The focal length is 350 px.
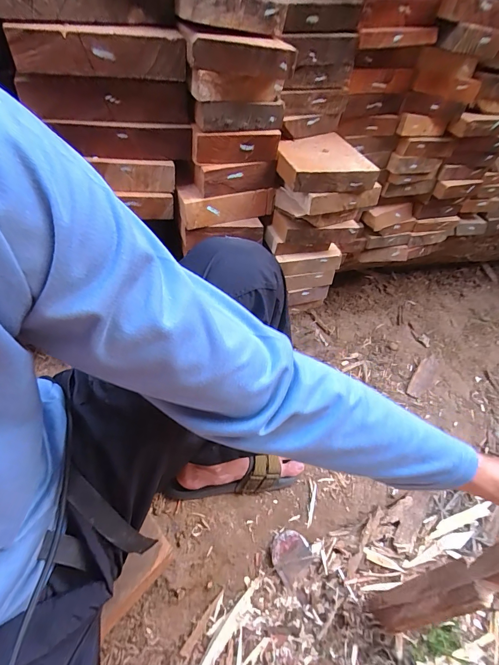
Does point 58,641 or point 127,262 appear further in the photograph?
point 58,641

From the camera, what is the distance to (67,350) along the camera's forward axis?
0.712 feet

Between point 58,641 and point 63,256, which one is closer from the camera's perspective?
point 63,256

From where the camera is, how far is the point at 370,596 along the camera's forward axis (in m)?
0.66

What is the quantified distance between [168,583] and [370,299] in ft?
2.79

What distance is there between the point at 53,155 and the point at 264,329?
179mm

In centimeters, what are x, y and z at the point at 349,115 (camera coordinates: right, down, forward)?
(16.2, -35.0, 55.7)

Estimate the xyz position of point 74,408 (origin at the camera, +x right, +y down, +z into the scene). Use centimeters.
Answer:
(-18.6, 8.1, 36.8)

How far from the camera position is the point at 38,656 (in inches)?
12.15

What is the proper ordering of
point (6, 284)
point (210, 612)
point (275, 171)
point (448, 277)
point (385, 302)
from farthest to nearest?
point (448, 277) → point (385, 302) → point (210, 612) → point (275, 171) → point (6, 284)

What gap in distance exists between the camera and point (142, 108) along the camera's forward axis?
1.420 ft

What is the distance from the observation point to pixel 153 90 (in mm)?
414

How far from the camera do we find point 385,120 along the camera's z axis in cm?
59.2

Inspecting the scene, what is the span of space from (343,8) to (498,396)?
0.98m

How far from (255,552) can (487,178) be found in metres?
0.91

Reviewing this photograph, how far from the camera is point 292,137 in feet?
1.74

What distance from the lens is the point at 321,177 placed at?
483mm

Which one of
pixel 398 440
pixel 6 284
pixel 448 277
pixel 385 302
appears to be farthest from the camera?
pixel 448 277

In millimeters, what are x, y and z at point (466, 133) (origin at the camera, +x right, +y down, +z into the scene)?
(391, -359, 623)

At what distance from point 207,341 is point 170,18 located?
42.0cm

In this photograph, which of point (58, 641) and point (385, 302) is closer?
point (58, 641)

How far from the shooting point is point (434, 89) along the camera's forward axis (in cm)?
60.8

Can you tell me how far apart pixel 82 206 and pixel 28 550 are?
30.0cm
